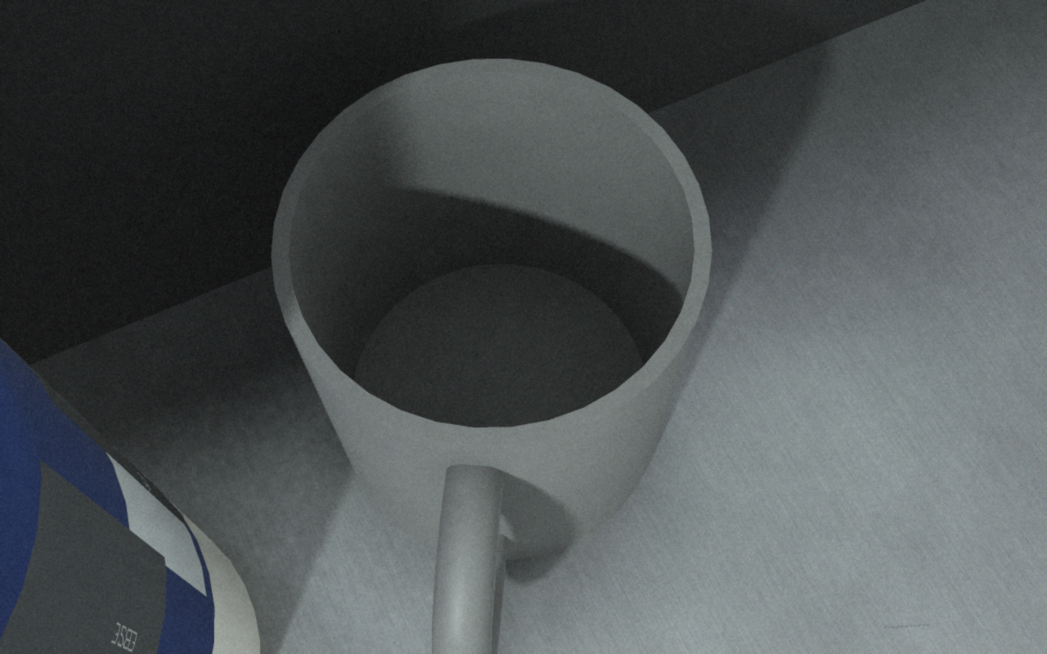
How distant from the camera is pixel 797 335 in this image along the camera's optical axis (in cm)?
27.6

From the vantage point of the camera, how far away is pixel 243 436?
26.5 cm

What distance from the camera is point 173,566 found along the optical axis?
18.6 centimetres

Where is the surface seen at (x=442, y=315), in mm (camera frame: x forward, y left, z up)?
(273, 20, 3)

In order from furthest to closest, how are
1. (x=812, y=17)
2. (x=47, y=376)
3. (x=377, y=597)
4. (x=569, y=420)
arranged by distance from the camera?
1. (x=812, y=17)
2. (x=47, y=376)
3. (x=377, y=597)
4. (x=569, y=420)

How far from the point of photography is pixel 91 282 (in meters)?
0.255

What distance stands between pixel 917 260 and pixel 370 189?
0.143m

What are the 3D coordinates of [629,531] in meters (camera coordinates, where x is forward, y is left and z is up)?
(0.255, -0.024, -0.047)

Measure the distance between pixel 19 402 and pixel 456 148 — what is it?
117 millimetres

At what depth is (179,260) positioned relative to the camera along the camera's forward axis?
0.864 feet

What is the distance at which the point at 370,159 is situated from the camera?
8.60 inches

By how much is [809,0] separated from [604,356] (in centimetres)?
10.9

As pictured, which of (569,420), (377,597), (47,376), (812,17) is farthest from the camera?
(812,17)

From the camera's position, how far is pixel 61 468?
0.142 m

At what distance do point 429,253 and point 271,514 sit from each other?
7.0cm

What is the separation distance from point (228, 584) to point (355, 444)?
46mm

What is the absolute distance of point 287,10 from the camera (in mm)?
210

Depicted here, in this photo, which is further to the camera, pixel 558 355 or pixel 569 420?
pixel 558 355

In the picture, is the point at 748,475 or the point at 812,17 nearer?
the point at 748,475

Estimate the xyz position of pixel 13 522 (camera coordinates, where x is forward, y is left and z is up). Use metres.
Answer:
(0.125, 0.057, -0.022)

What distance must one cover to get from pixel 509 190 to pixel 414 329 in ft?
0.149

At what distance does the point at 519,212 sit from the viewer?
0.255 metres
